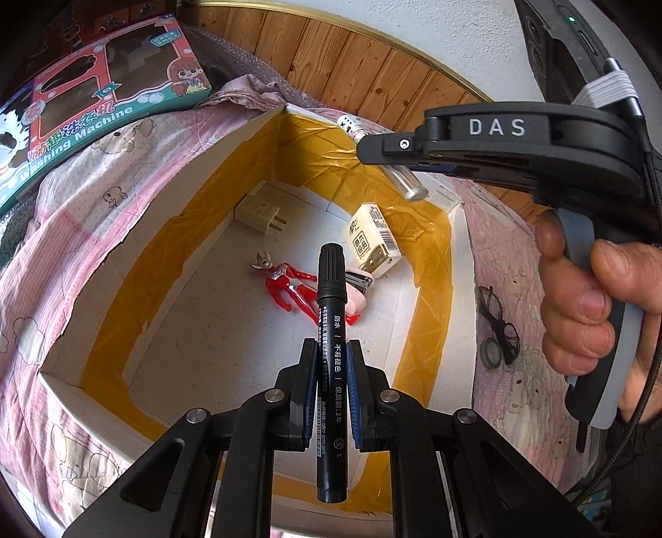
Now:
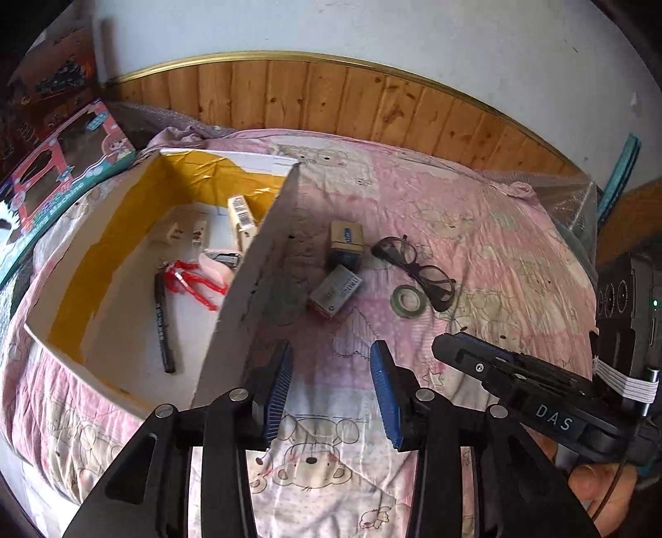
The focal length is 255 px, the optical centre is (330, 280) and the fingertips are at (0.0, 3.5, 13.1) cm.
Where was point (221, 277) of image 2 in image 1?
[354, 304]
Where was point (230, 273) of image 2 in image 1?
[364, 302]
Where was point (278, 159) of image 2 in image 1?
[442, 188]
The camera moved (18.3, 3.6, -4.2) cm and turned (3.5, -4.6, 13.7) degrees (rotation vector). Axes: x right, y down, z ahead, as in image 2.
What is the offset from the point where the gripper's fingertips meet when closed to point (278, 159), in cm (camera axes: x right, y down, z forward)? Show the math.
Same point in image 1: (442, 188)
Lens distortion: too large to triangulate
Depth by eye ≈ 28.6 cm
Right of the camera ≈ -6.4 cm
Down from the camera ≈ -15.0 cm
Offset = (right, down, depth) - fingertips = (-6.4, -15.0, 28.6) - (0.0, 3.5, 13.1) = (-6.4, -18.5, 15.5) cm
If I closed now, would that point be between the fingertips? no
